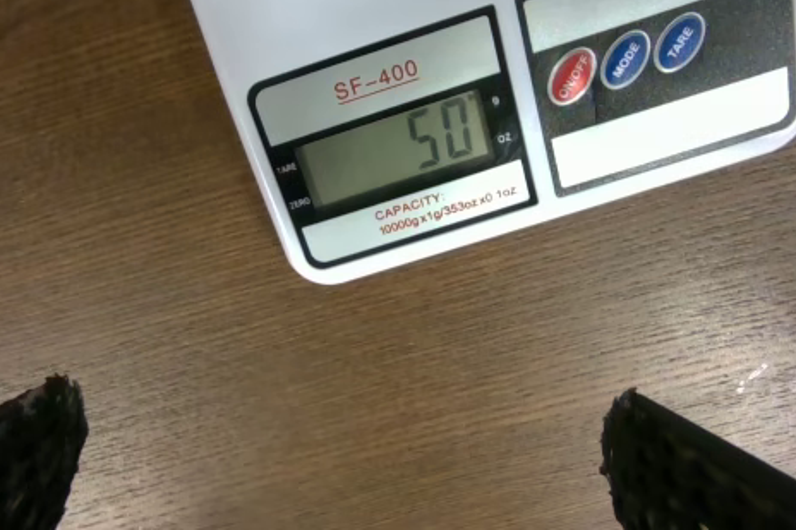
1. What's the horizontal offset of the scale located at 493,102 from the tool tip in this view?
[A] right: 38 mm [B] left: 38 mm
A
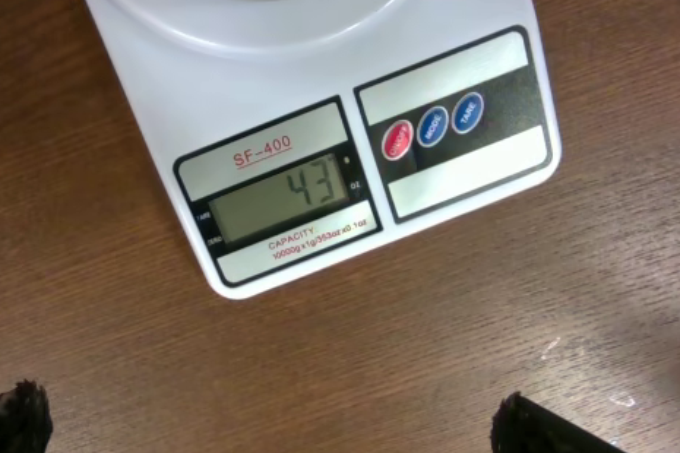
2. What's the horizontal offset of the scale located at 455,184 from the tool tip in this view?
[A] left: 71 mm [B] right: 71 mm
B
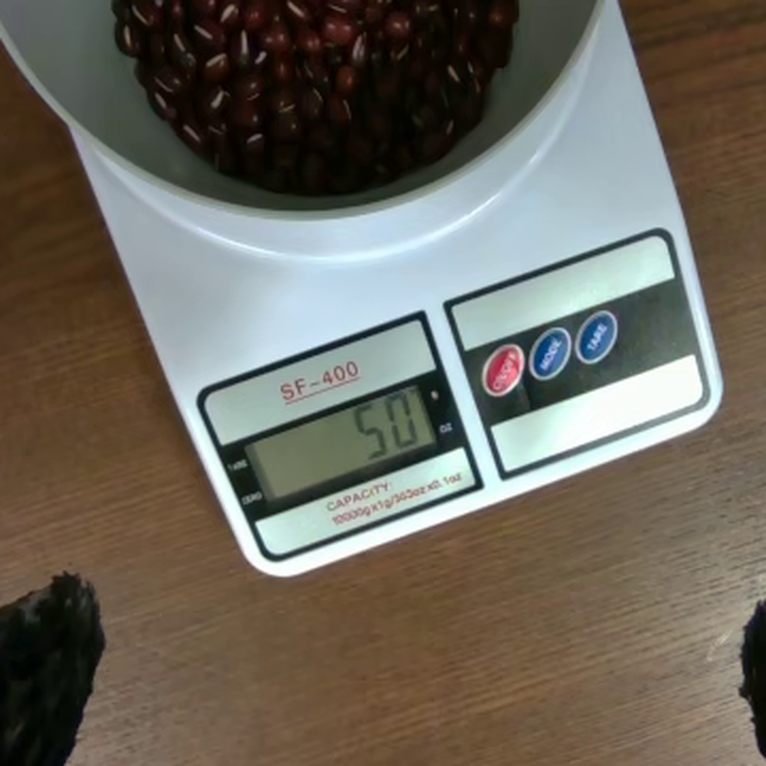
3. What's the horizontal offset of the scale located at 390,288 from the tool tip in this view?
left: 12 mm
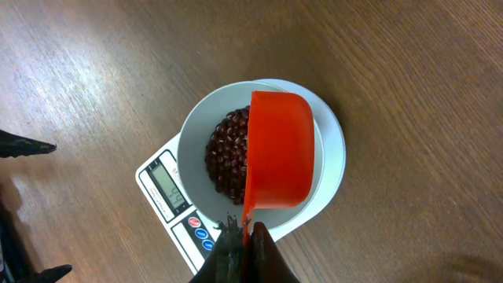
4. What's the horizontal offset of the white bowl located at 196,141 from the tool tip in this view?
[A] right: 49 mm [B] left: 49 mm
B
